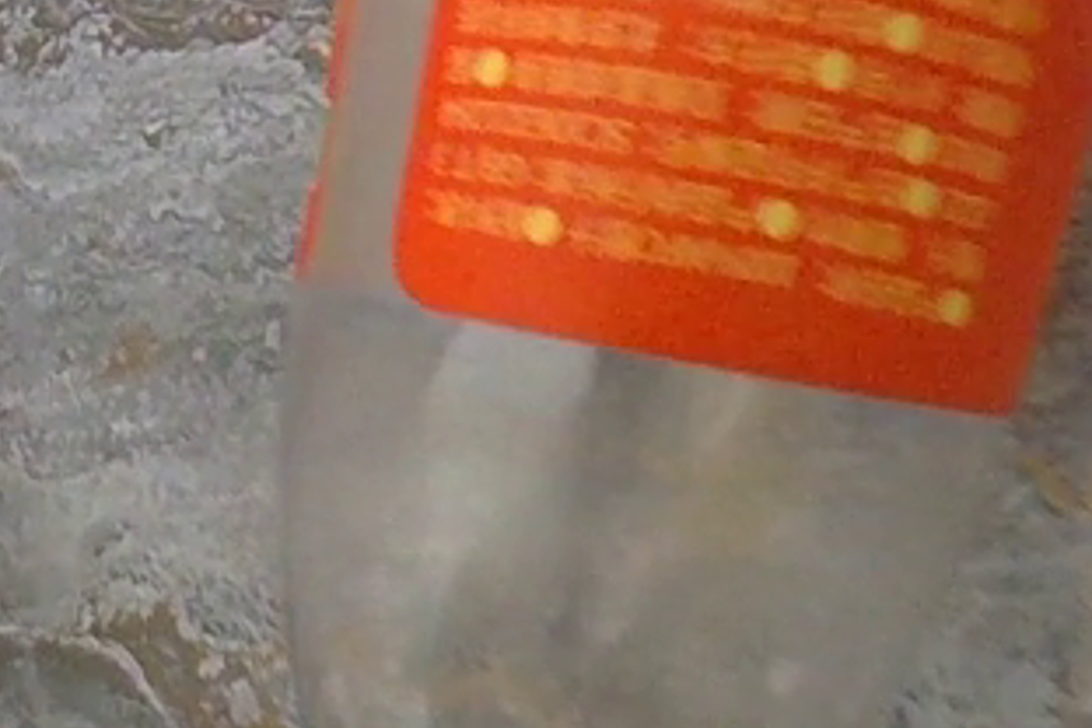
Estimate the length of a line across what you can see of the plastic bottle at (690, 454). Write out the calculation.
True size ≈ 5.1 cm
Endpoints: (293, 390), (980, 502)
Size in the image = √((980 - 293)² + (502 - 390)²) = 696 px
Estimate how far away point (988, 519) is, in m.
0.13
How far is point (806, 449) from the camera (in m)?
0.09
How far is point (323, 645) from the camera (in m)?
0.11
